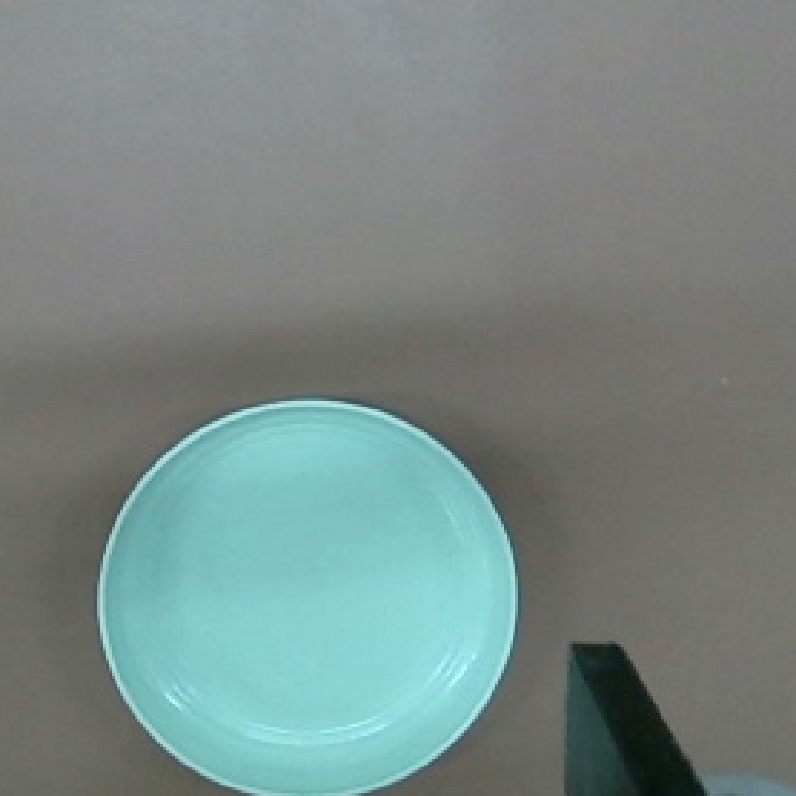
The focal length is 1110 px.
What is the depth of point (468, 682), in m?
0.532
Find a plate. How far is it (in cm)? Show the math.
Pixel: (307, 574)
Edges: (98, 601), (516, 601)
Size in pixels = 516 - 98 = 418 px
True size ≈ 19.7 cm
Distance = focal length · true size / size in pixels = 1110 · 19.7 / 418 = 52.3 cm
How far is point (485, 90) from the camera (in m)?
0.524
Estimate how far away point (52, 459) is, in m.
0.536
